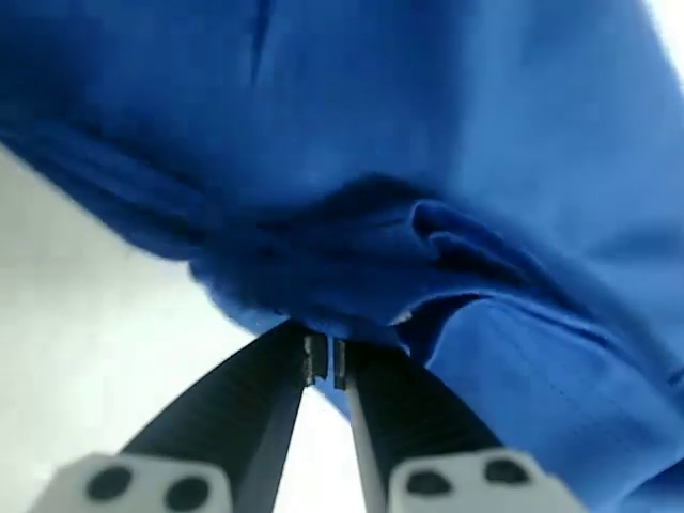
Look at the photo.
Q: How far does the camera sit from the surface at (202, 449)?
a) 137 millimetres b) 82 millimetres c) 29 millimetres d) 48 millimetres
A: b
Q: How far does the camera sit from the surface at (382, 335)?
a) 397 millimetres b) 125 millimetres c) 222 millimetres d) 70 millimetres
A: b
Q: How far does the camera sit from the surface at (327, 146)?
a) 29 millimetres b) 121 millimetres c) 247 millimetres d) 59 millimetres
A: b
